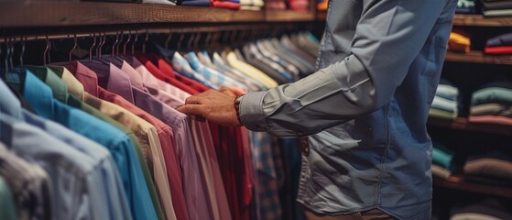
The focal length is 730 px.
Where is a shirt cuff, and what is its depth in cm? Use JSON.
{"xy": [253, 111], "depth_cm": 165.9}
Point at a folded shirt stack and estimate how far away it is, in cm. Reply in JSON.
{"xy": [445, 101], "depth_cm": 254.8}
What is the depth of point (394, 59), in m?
1.541
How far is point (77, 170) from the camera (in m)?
1.321
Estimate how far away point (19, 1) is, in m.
1.361
